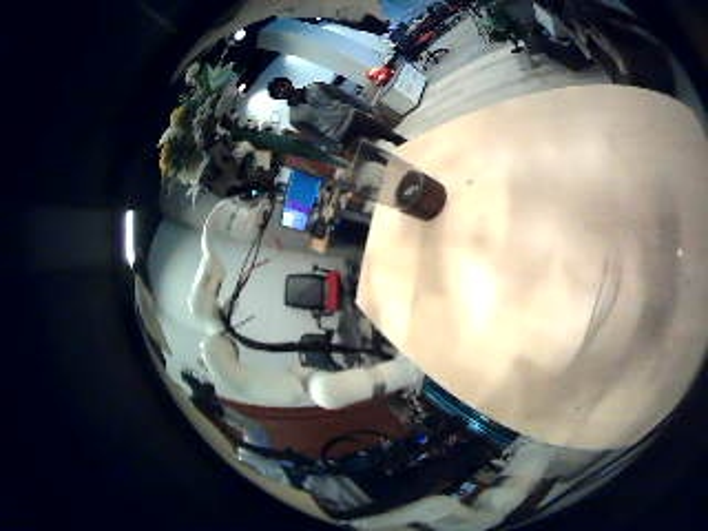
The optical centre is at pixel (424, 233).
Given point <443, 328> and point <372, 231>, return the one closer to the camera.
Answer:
point <443, 328>
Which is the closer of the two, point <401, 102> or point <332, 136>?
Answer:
point <332, 136>
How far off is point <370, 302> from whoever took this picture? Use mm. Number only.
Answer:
608
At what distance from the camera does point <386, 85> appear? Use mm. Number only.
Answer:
2067
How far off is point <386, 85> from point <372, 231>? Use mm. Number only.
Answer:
2791
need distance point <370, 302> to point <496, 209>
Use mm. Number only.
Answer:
561
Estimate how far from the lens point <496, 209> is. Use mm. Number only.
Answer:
325
